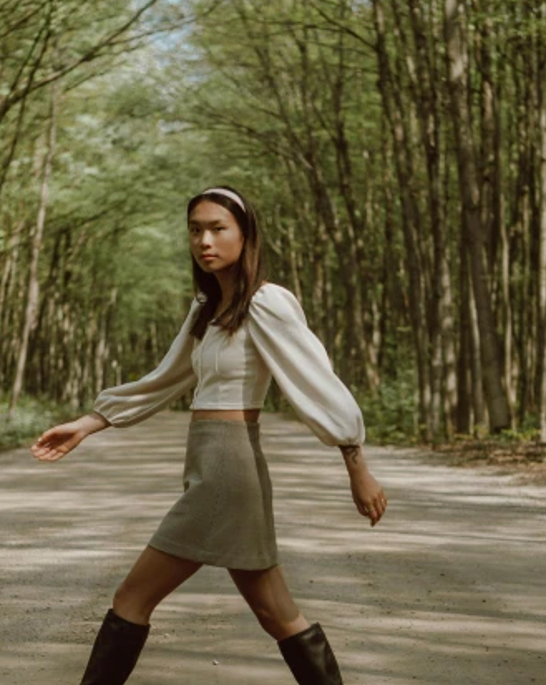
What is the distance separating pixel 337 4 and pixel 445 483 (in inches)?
548

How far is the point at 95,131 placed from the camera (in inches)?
1338

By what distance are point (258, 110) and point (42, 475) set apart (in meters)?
19.3

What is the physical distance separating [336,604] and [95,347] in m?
55.4

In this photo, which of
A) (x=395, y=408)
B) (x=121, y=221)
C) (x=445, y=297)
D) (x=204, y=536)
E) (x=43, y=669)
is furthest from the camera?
(x=121, y=221)

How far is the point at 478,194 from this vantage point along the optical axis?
21.6 metres

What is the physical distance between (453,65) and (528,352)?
14631 millimetres

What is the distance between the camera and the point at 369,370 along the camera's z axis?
107 ft

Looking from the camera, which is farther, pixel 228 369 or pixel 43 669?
pixel 43 669

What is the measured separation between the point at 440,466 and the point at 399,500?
190 inches

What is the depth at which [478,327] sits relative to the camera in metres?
20.2

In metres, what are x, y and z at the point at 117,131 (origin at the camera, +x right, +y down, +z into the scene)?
(-3.76, -5.08, 35.15)

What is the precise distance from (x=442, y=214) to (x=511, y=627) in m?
16.8

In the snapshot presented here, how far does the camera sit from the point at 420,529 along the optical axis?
10.4 meters

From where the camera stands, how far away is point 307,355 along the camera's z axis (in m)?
3.98

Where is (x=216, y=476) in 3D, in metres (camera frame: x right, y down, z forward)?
(-0.15, 0.36, 3.96)

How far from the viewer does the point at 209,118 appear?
3550 centimetres

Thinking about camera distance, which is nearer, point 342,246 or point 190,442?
point 190,442

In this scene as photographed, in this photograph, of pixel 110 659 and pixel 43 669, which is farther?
pixel 43 669

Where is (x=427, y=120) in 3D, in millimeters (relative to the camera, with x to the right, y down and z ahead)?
(2443, -3518, 23141)

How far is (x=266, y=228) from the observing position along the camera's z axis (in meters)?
47.5

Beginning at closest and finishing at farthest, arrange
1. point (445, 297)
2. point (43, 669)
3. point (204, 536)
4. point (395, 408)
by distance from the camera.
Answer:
1. point (204, 536)
2. point (43, 669)
3. point (445, 297)
4. point (395, 408)

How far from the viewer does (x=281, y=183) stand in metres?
40.0
